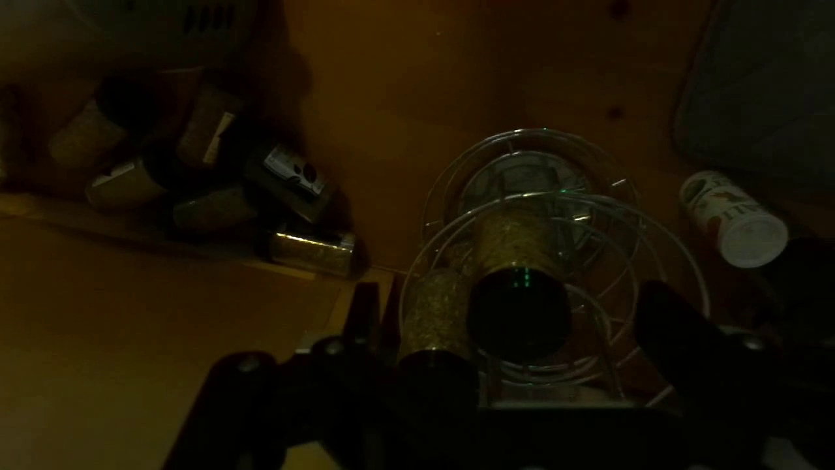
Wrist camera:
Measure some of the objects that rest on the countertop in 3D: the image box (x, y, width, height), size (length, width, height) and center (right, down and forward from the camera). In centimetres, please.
1. white cylindrical container: [679, 171, 110, 97]; [4.1, 4.0, 9.3]; [23.4, -1.8, 36.8] cm

